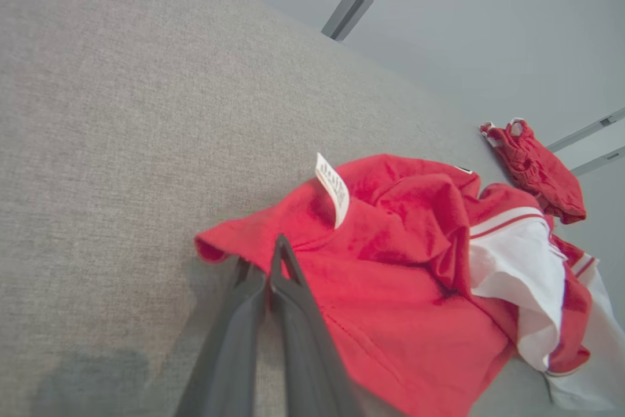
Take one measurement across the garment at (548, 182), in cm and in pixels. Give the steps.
Real size ≈ 19.2 cm
Opposite edges: (497, 126), (581, 219)
Size in the image = √((581 - 497)² + (219 - 126)²) = 125 px
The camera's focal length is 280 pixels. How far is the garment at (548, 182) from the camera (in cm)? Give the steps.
Distance = focal length · real size / size in the image = 280 · 19.2 / 125 = 43.0 cm
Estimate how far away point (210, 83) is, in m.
0.195
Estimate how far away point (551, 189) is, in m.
0.409
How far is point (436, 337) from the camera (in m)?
0.160
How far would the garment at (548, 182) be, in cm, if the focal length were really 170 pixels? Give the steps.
Distance = focal length · real size / size in the image = 170 · 19.2 / 125 = 26.1 cm
